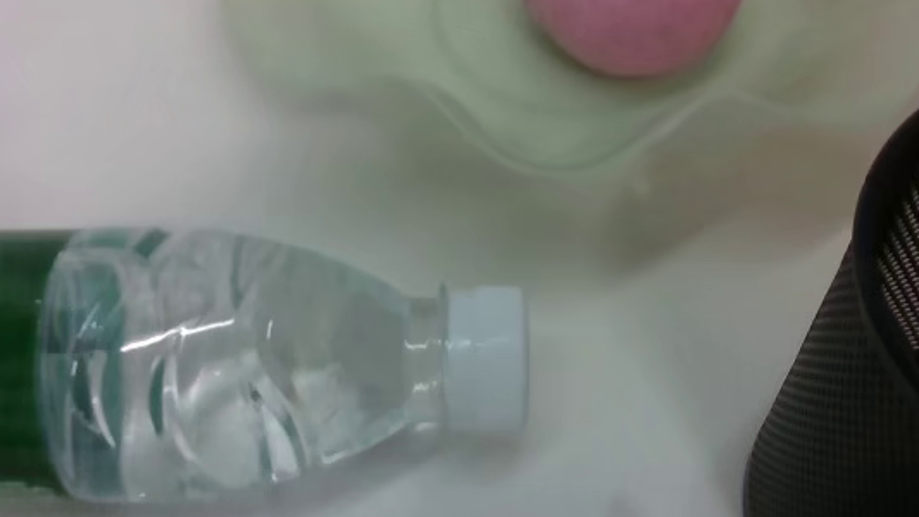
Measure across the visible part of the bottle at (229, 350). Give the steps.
Real span ≈ 5.5 cm
Endpoints: (229, 235), (229, 490)
Span in pixels = 490 − 235 = 255 px
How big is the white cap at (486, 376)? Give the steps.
Real span ≈ 3.2 cm
Endpoints: (486, 288), (486, 433)
Span in pixels = 433 − 288 = 145 px
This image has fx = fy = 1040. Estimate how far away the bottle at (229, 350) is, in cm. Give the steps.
Depth = focal length × real span ÷ span in pixels = 1040 × 5.5 ÷ 255 = 22.4 cm
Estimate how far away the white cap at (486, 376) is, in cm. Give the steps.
Depth = focal length × real span ÷ span in pixels = 1040 × 3.2 ÷ 145 = 23.0 cm
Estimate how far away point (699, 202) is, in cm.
29.1
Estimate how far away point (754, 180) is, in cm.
29.4
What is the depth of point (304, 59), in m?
0.318
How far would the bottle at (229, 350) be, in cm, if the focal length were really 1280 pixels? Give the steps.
Depth = focal length × real span ÷ span in pixels = 1280 × 5.5 ÷ 255 = 27.6 cm
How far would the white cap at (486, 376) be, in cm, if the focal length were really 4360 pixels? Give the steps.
Depth = focal length × real span ÷ span in pixels = 4360 × 3.2 ÷ 145 = 96.2 cm
